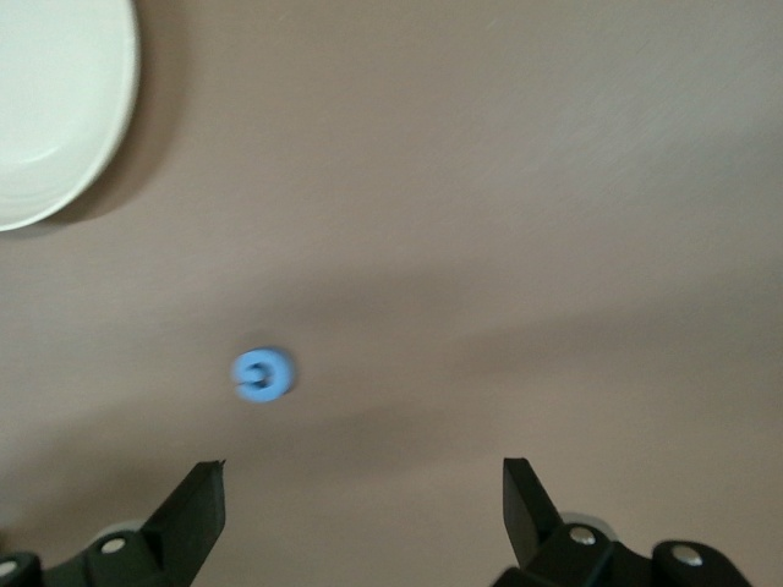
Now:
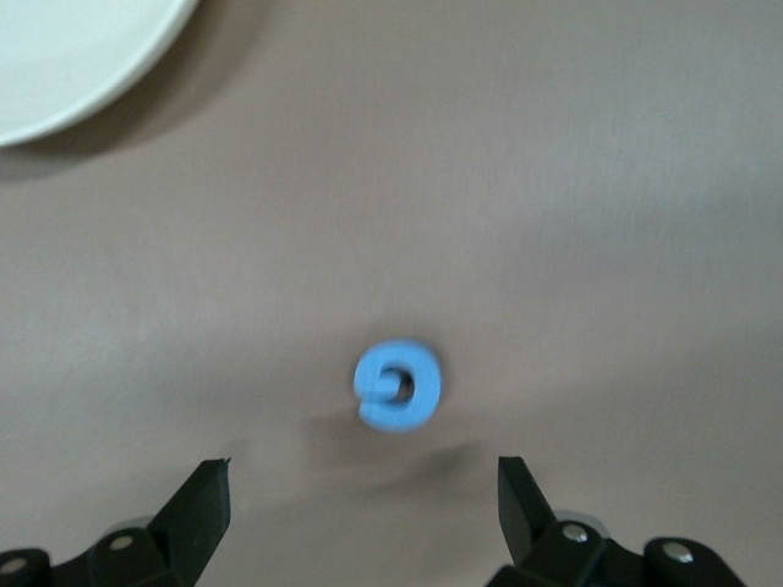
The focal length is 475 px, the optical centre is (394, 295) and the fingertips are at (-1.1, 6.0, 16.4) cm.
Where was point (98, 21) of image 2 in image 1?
[71, 133]
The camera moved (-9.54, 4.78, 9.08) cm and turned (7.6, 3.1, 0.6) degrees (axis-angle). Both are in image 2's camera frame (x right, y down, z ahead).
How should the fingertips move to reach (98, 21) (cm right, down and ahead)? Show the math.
In image 1: (71, 133)
Lens distortion: small
Corrected for the turn = (71, 133) rotated by (-7.6, -3.1, -0.6) degrees = (43, 199)
Parallax in y = 199 − 21 = 178 px
Pixels from centre = 199 − 295 = -96 px
Depth = (focal length × move down − pixels from centre × move ahead) / parallax = (475 × 4.78 − (-96) × 9.08) / 178 = (2270.5 − (-871.68)) / 178 = 3142.18 / 178 = 17.7 cm
Right of the camera ≈ -11.2 cm
Down from the camera ≈ -10.4 cm
Offset = (right, down, depth) − fingertips = (-11.2, -10.4, 17.7) − (-1.1, 6.0, 16.4) = (-10.1, -16.4, 1.3) cm
Is that point where the fingertips would close? no
